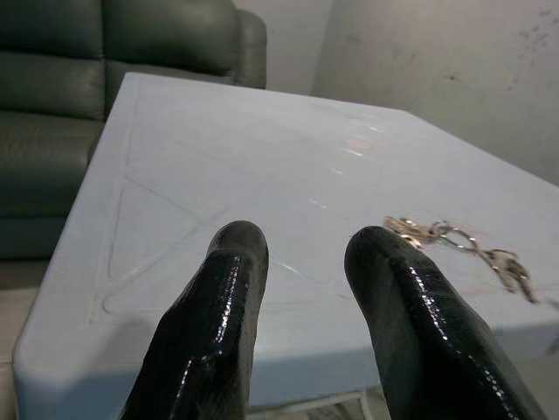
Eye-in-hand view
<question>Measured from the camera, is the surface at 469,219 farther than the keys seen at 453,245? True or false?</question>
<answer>true</answer>
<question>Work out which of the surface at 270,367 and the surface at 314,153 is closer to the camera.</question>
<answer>the surface at 270,367</answer>
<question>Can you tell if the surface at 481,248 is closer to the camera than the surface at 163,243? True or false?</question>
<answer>false</answer>
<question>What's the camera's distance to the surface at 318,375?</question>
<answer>~0.20 m</answer>
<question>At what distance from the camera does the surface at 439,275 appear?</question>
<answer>~0.07 m</answer>
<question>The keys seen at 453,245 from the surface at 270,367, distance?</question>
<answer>~0.24 m</answer>
